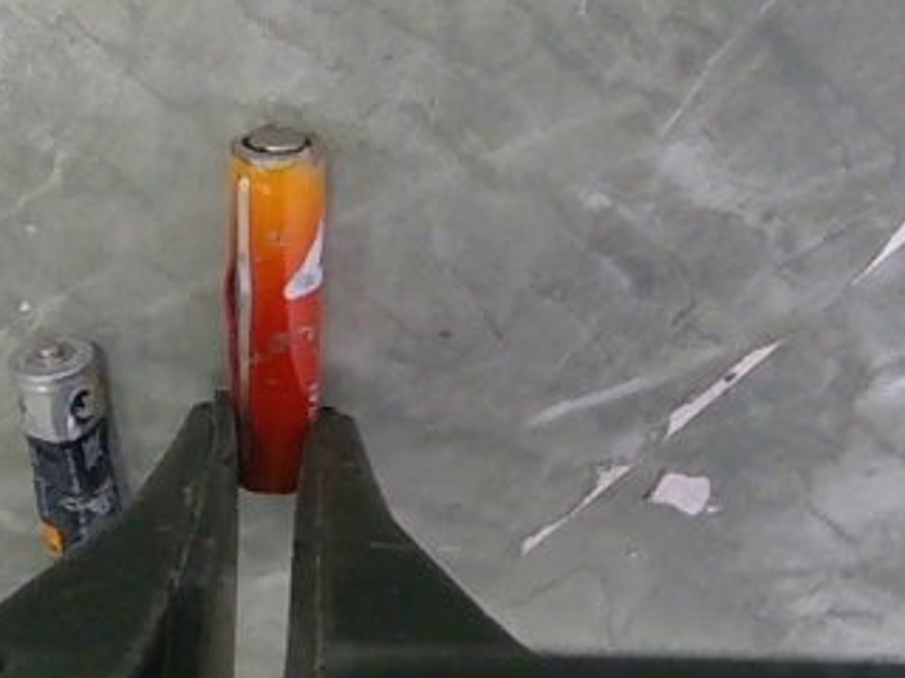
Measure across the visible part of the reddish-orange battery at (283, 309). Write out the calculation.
Physical size ≈ 1.0 cm
Endpoints: (226, 308), (320, 310)
Size in pixels = √((320 - 226)² + (310 - 308)²) = 94 px
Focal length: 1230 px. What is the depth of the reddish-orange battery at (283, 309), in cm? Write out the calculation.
Distance = focal length · physical size / size in pixels = 1230 · 1.0 / 94 = 13.1 cm
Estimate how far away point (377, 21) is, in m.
0.131
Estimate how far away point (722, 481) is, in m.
0.155
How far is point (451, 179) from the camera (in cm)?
13.8
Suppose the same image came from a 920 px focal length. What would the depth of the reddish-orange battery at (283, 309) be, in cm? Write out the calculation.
Distance = focal length · physical size / size in pixels = 920 · 1.0 / 94 = 9.8 cm
